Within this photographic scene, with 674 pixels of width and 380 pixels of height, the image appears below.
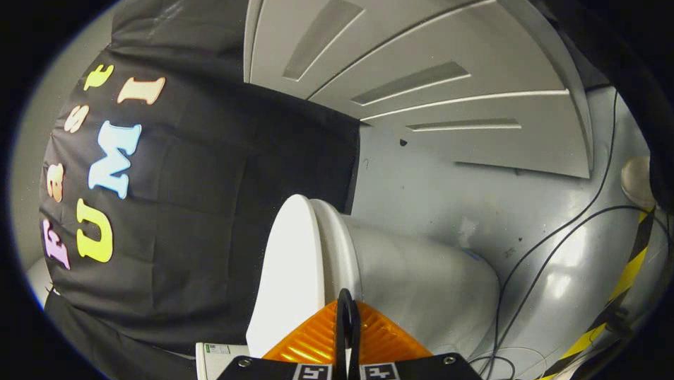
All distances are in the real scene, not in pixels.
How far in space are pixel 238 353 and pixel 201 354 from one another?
0.334 feet

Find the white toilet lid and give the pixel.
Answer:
[292,274]

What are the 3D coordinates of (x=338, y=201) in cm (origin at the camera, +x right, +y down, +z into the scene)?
(0.5, 6.6, 118.8)

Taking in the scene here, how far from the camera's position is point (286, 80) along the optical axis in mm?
309

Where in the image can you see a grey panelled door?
[422, 83]

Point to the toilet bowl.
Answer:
[429,281]

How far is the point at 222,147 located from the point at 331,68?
2.865 feet

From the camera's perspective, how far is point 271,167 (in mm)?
1039

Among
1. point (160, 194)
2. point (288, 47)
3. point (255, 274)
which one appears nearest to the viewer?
point (288, 47)

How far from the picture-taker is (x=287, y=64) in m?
0.251

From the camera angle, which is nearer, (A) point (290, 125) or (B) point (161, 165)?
(B) point (161, 165)

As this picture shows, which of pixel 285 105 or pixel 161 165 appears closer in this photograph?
pixel 161 165

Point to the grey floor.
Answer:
(451, 190)

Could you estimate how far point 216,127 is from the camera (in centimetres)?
92.6

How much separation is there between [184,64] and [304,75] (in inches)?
40.59

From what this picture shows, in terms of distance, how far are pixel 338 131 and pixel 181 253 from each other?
104.8 centimetres

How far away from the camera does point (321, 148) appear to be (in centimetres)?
116.8

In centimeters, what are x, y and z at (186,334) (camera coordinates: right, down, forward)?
(-78.9, 81.2, 75.6)

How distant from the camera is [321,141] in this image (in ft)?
3.843

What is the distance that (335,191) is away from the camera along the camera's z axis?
1185 millimetres

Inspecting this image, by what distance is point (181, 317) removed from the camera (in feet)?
2.530
